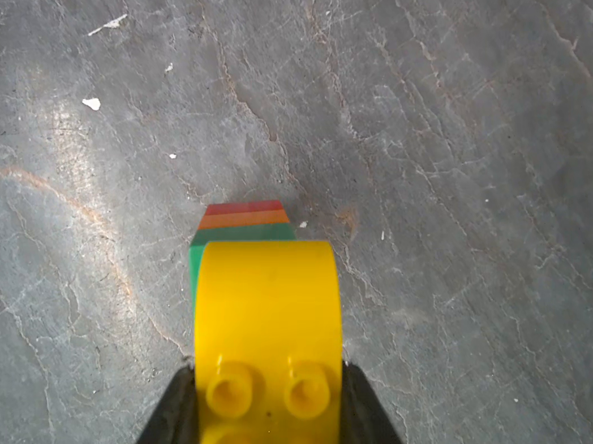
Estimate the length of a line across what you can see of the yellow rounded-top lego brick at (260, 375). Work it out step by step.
True size: about 3.1 cm
Opposite edges: (196, 375), (340, 375)
Size in pixels = 340 - 196 = 144 px
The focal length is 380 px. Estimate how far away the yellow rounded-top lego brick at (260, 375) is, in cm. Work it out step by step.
Depth = focal length * true size / size in pixels = 380 * 3.1 / 144 = 8.2 cm
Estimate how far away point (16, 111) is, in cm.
22.8
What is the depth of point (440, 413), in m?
0.264
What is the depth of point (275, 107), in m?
0.235
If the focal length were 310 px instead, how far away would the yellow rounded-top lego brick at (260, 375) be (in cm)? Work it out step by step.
Depth = focal length * true size / size in pixels = 310 * 3.1 / 144 = 6.7 cm
